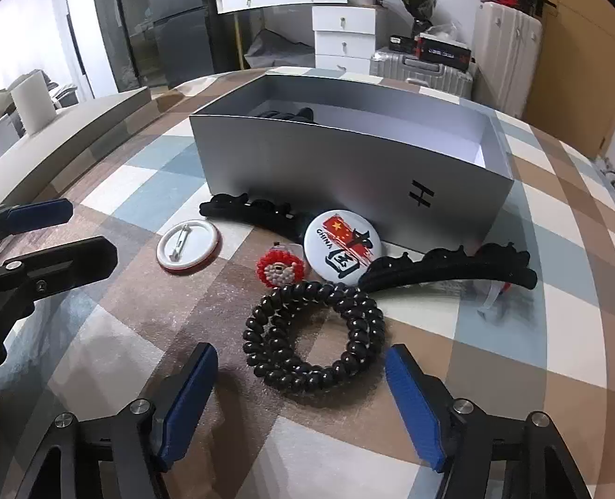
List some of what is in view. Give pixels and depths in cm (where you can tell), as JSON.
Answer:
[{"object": "black coiled spiral hair tie", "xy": [316, 333]}, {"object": "open grey rectangular cardboard box", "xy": [341, 167], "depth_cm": 14.2}]

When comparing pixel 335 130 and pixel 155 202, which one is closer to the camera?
pixel 335 130

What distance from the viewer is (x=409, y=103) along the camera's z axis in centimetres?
18.4

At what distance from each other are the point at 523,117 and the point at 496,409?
2.14 meters

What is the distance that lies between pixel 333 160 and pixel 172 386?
0.403 ft

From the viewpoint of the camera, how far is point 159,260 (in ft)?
0.51

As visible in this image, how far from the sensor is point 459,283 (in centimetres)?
14.5

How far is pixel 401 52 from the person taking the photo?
105.4cm

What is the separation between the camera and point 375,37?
1.16 metres

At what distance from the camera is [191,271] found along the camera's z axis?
0.508ft

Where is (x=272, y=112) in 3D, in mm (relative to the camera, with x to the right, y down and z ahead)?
(-23, -92, 177)

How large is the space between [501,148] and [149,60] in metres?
2.62

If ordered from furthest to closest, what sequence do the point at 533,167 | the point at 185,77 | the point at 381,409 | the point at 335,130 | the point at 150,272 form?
the point at 185,77, the point at 533,167, the point at 150,272, the point at 335,130, the point at 381,409

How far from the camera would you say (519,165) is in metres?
0.24

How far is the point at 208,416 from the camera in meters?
0.10

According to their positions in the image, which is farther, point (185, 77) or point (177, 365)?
point (185, 77)

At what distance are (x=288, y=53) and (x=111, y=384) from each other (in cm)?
194.7

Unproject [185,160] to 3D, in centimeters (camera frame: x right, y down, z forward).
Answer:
(-11.2, -8.4, 24.0)
